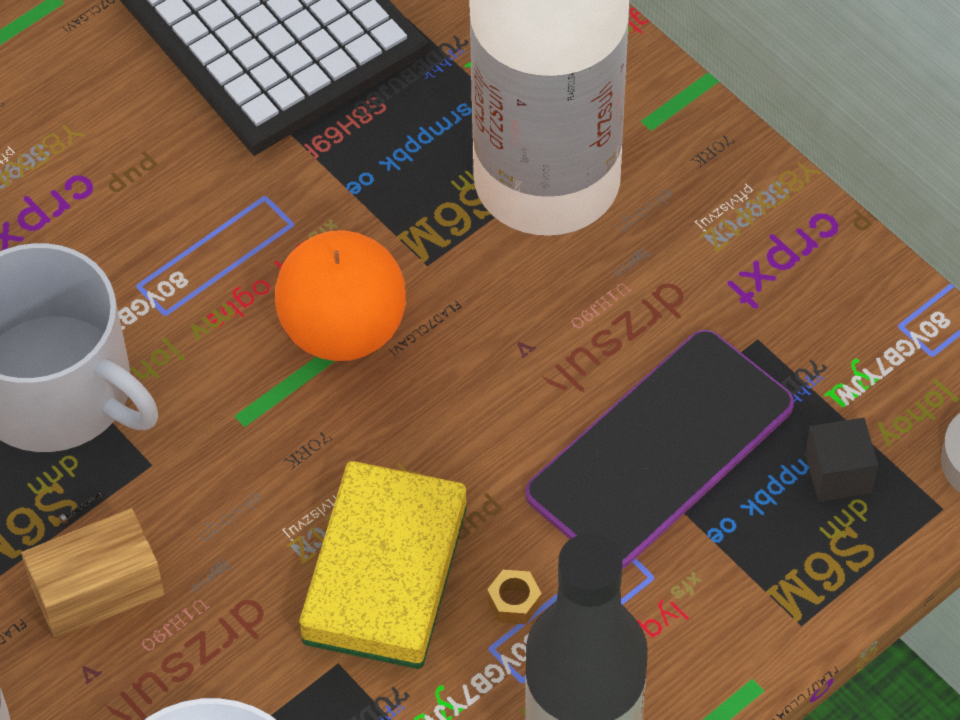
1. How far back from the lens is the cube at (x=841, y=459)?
1.66 m
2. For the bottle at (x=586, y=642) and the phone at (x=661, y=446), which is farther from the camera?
the phone
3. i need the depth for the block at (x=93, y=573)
1.62 m
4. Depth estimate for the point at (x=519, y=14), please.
1.61 m
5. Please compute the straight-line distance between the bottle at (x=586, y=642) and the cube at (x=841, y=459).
0.28 m
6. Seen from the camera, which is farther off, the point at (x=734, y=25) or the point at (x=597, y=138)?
the point at (x=734, y=25)
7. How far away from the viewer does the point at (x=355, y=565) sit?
1.63 m
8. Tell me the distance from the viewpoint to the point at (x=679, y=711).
1.61 m
